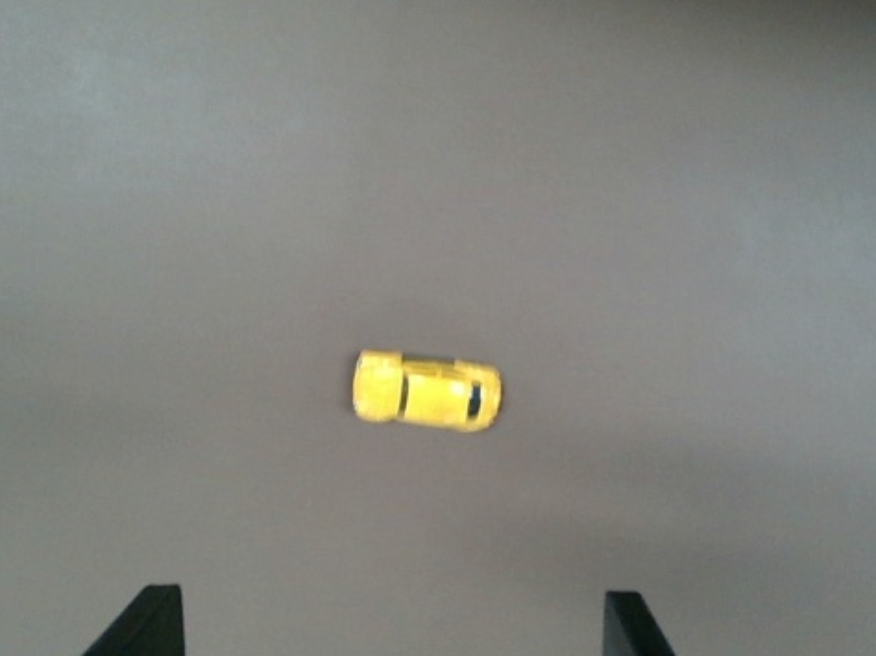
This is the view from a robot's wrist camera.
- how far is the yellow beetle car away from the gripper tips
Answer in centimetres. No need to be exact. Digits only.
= 33
